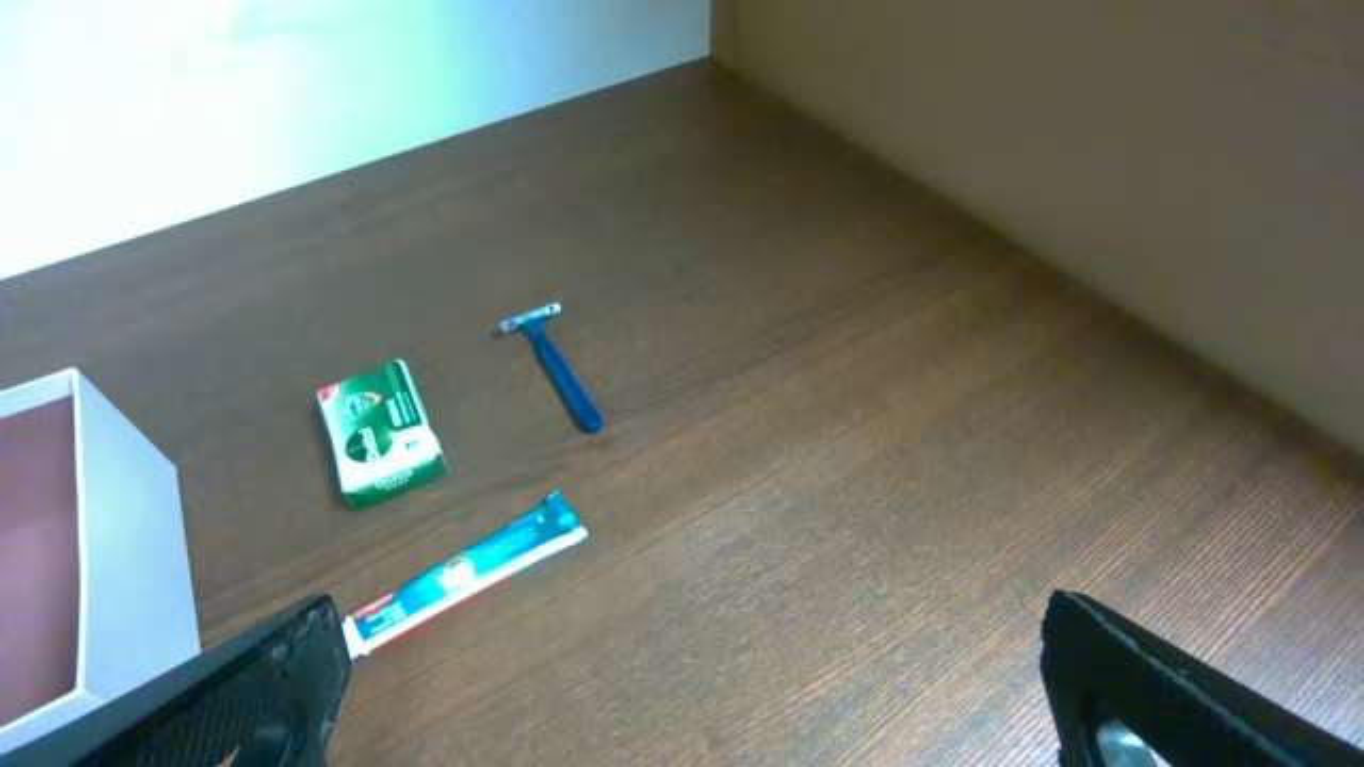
The span of the green packet seen at (x=386, y=448) from edge to edge is 0.05 meters.
The distance from the green packet seen at (x=386, y=448) to the toothpaste tube seen at (x=546, y=531) is 0.11 meters.
Relative to the camera, the blue razor seen at (x=527, y=320) sits at a depth of 0.50 meters.
